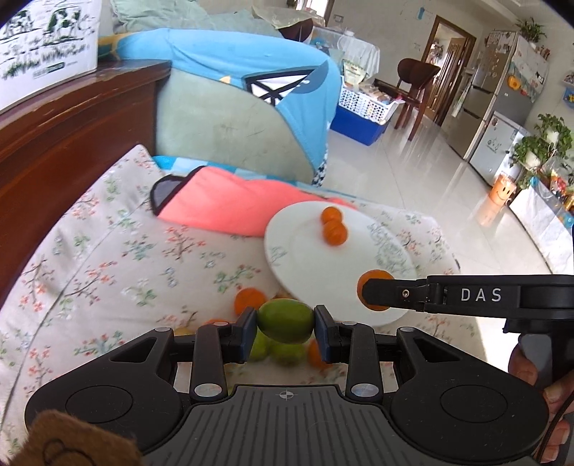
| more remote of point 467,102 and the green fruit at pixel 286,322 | point 467,102 |
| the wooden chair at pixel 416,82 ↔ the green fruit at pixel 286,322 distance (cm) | 268.7 |
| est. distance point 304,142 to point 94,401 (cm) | 44.7 |
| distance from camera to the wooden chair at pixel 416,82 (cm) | 194.3 |
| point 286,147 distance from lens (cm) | 44.2 |
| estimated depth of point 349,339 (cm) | 10.3 |
